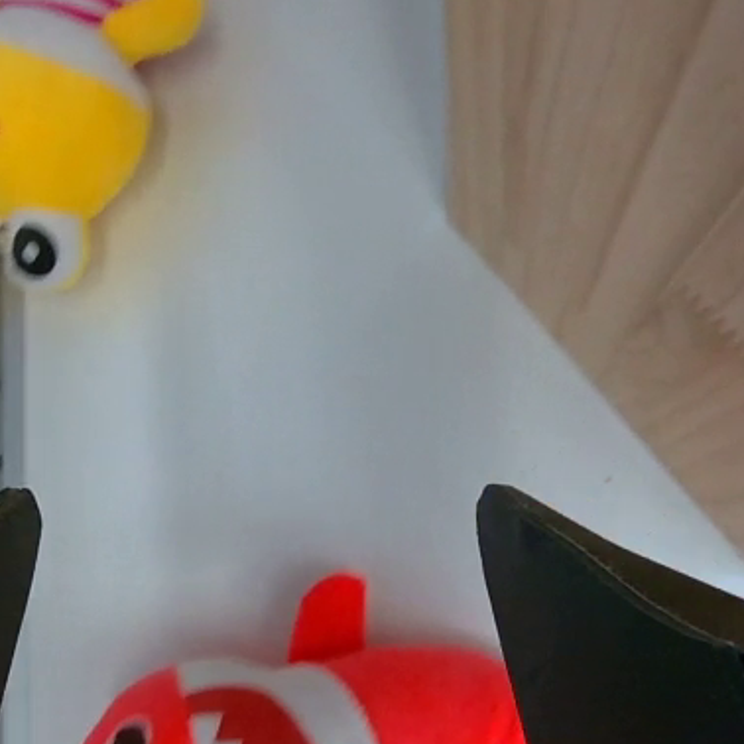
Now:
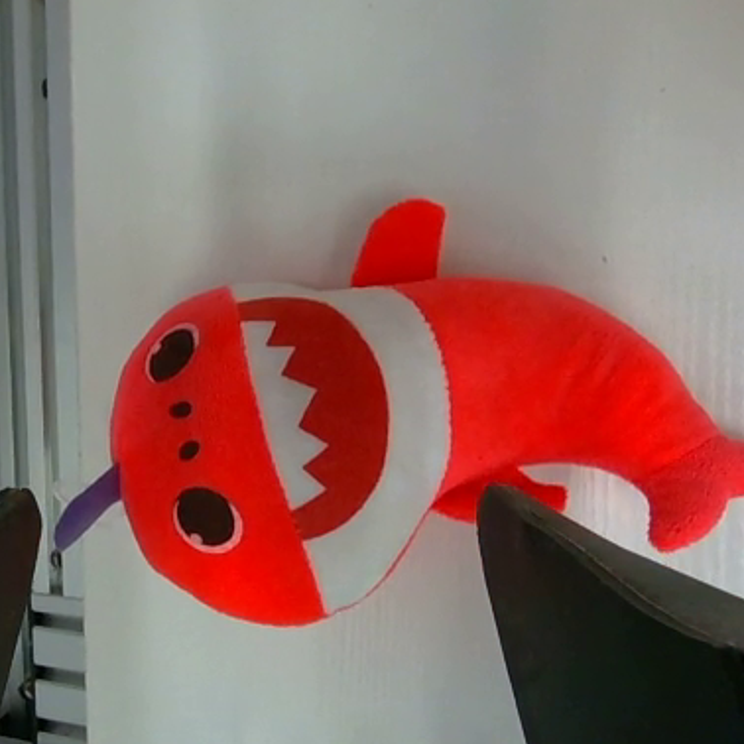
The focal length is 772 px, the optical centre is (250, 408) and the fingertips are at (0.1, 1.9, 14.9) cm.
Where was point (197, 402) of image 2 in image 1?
out of view
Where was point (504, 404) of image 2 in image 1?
out of view
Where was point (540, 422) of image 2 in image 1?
out of view
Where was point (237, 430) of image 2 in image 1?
out of view
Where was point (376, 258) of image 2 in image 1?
[309, 633]
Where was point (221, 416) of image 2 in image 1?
out of view
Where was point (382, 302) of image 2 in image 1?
[318, 687]
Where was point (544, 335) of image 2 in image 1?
[466, 704]
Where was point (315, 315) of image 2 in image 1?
[259, 705]
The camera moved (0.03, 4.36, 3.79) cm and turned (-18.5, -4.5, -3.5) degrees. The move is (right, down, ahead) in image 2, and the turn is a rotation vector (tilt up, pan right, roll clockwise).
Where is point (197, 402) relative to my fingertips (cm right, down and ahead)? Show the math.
Same point in image 1: out of view, so can't triangulate
Depth by eye ≈ 24.0 cm
Right of the camera = (x − centre x) × depth / focal length = (197 − 250) × 24.0 / 772 = -1.6 cm
Down from the camera = (y − centre y) × depth / focal length = (402 − 408) × 24.0 / 772 = -0.2 cm
Offset = (right, down, depth) − fingertips = (-1.6, -0.2, 24.0) − (0.1, 1.9, 14.9) = (-1.7, -2.1, 9.1) cm
Would the fingertips close on that exact spot? no
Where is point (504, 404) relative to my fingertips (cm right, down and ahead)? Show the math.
Same point in image 1: out of view, so can't triangulate
Depth by eye ≈ 24.4 cm
Right of the camera = (x − centre x) × depth / focal length = (504 − 250) × 24.4 / 772 = 8.0 cm
Down from the camera = (y − centre y) × depth / focal length = (404 − 408) × 24.4 / 772 = -0.1 cm
Offset = (right, down, depth) − fingertips = (8.0, -0.1, 24.4) − (0.1, 1.9, 14.9) = (7.9, -2.0, 9.5) cm
Would the fingertips close on that exact spot? no
